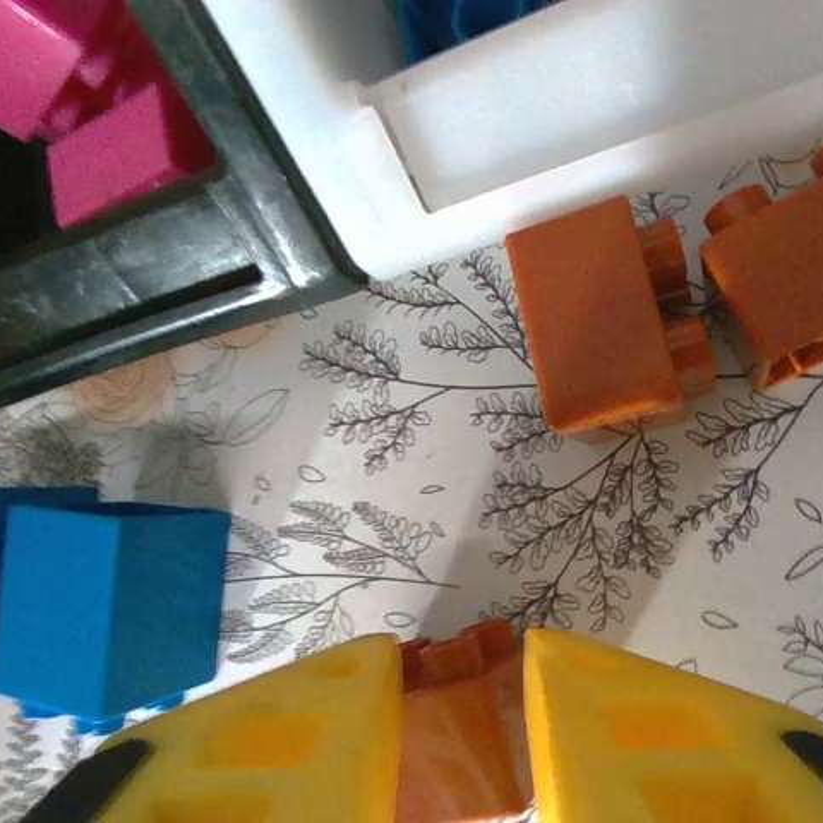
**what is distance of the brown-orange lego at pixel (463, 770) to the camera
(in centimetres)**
9.7 cm

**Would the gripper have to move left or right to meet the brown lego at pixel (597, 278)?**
right

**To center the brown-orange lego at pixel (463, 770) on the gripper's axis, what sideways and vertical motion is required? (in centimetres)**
left by 0.0 cm, down by 1.6 cm

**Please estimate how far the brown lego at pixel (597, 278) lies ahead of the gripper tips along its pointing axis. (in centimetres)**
2.6 cm

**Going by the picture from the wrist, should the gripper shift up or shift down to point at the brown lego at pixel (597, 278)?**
up

